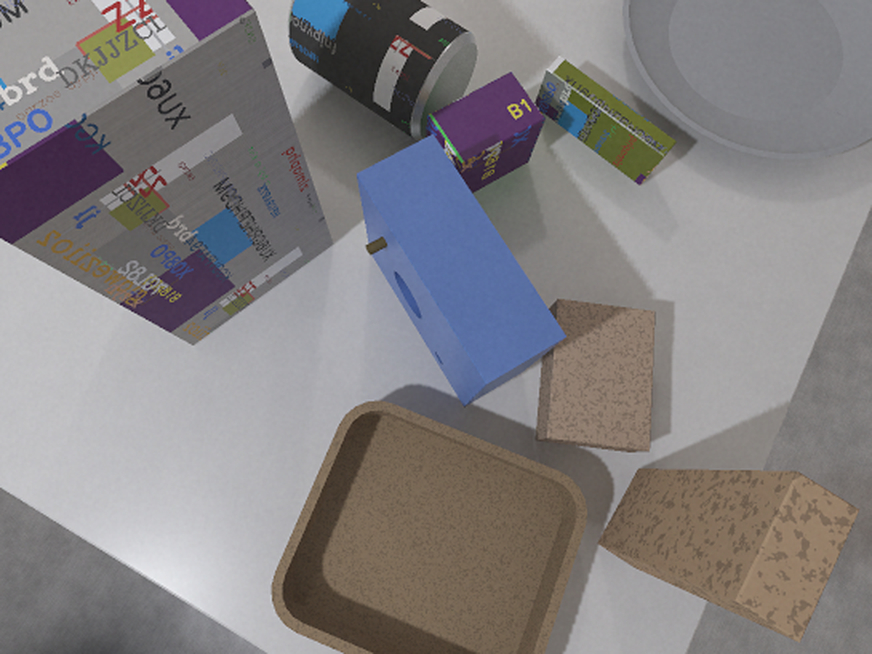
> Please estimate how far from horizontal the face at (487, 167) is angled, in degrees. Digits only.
90
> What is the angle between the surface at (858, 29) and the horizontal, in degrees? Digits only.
21
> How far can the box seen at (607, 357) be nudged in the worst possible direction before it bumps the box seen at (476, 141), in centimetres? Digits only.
10
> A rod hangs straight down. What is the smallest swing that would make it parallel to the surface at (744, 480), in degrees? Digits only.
0
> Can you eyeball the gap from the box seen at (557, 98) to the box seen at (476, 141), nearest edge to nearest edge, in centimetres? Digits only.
3
